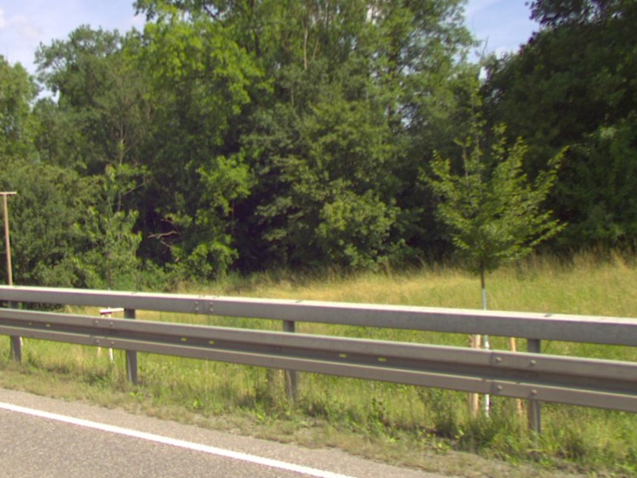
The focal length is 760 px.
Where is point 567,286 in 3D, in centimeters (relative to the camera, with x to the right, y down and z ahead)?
(752, 141, 2605)

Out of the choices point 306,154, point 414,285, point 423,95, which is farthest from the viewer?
point 423,95

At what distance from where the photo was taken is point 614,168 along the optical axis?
95.8ft

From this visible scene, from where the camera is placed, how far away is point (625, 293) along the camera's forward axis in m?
24.3

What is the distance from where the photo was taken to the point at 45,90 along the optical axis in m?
56.6

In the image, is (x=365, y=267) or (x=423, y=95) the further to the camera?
(x=423, y=95)

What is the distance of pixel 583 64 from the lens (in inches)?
1317

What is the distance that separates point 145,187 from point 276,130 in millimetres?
10968

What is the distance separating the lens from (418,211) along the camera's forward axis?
33.1 meters

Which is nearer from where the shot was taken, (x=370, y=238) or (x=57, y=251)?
(x=370, y=238)

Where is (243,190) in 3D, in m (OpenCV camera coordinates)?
(-3.72, -2.34, 37.84)

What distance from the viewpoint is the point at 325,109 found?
130 ft

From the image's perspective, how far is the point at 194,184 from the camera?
4016 cm

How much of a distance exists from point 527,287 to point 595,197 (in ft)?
16.3

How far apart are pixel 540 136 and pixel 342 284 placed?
9255 mm

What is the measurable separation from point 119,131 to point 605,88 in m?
25.1

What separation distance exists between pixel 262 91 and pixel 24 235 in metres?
15.9

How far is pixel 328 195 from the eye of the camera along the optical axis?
1323 inches

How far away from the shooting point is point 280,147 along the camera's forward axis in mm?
37457

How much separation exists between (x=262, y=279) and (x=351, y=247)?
6.48 m

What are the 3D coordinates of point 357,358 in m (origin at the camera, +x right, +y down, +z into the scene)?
(0.88, 2.79, 19.08)

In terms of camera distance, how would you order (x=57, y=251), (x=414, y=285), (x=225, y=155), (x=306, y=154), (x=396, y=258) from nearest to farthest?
(x=414, y=285) → (x=396, y=258) → (x=57, y=251) → (x=306, y=154) → (x=225, y=155)

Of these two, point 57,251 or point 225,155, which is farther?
point 225,155
